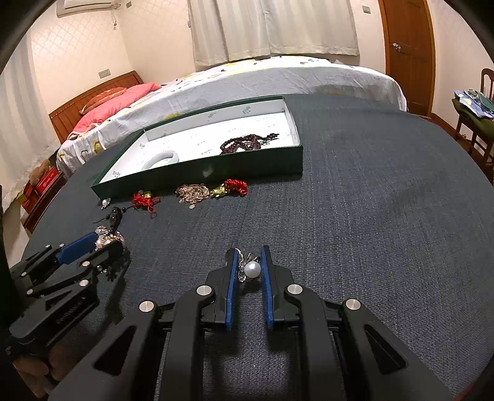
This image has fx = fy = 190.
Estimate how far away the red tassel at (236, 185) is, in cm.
19.8
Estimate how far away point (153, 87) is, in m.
1.34
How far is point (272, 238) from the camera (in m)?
0.15
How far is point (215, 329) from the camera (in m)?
0.06
